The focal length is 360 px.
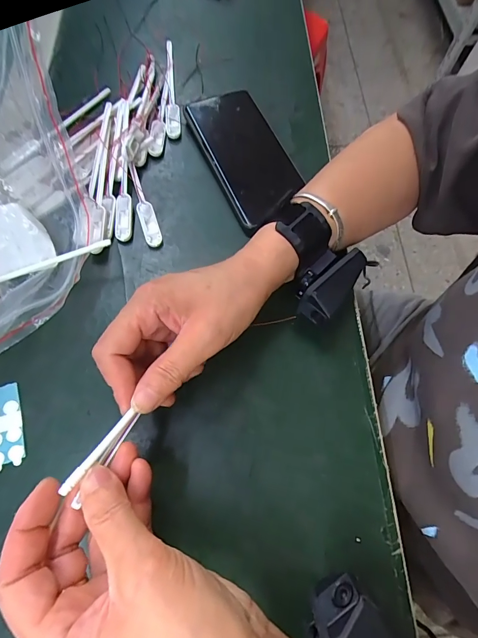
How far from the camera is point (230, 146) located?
14.18 inches

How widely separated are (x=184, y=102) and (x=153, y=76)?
4.4cm

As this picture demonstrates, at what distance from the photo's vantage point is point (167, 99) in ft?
1.257

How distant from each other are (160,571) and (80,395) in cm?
15.4

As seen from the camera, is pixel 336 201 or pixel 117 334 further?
pixel 336 201

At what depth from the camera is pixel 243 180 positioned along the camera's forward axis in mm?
339

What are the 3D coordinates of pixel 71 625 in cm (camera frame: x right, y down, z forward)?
(-7.1, 12.9, 15.2)

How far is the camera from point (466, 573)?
23.7 cm

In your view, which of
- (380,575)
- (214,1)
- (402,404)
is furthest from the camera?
(214,1)

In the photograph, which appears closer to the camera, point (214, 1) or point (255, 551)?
point (255, 551)

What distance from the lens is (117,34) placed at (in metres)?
0.427

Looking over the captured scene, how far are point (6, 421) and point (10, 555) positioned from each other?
0.397ft

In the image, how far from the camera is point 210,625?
5.88 inches

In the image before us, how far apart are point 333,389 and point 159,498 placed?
0.150m

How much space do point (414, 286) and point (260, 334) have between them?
1047mm

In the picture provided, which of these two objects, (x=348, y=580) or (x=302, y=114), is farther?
(x=302, y=114)

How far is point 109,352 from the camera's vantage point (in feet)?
0.690

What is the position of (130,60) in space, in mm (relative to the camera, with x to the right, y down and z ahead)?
(-124, -296, 413)

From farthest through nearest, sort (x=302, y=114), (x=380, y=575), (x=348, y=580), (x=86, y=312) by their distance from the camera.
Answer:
(x=302, y=114)
(x=86, y=312)
(x=380, y=575)
(x=348, y=580)

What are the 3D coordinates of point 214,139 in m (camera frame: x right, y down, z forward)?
(-0.024, -0.179, 0.360)

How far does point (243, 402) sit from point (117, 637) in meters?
0.154

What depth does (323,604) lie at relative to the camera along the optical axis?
174mm

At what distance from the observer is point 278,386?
282mm
